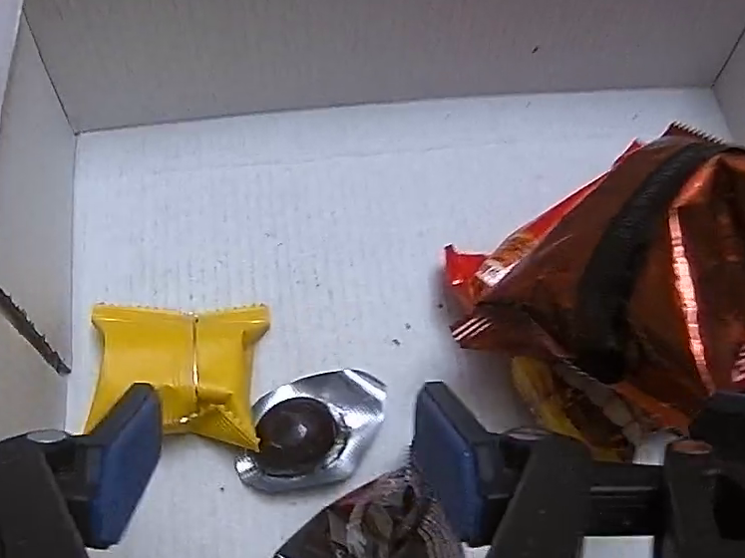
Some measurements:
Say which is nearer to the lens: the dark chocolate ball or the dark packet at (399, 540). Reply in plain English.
Looking at the dark chocolate ball and the dark packet at (399, 540), the camera sits closer to the dark packet.
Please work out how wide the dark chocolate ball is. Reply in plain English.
The dark chocolate ball measures 2.4 centimetres across.
